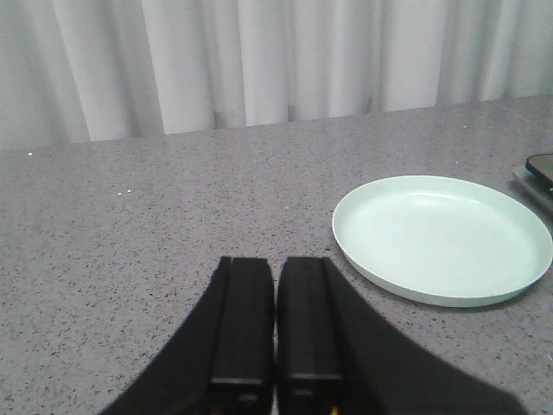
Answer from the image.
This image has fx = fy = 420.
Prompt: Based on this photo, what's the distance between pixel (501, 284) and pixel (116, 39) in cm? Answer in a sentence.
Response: From pixel (501, 284) to pixel (116, 39) it is 58.8 centimetres.

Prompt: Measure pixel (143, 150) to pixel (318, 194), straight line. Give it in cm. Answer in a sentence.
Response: Pixel (143, 150) and pixel (318, 194) are 28.6 centimetres apart.

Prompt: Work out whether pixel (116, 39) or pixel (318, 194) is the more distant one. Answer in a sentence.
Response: Seen from the camera, of pixel (116, 39) and pixel (318, 194) the further one is pixel (116, 39).

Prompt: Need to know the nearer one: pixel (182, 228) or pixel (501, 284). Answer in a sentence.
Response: Looking at pixel (182, 228) and pixel (501, 284), what sits nearer the lens is pixel (501, 284).

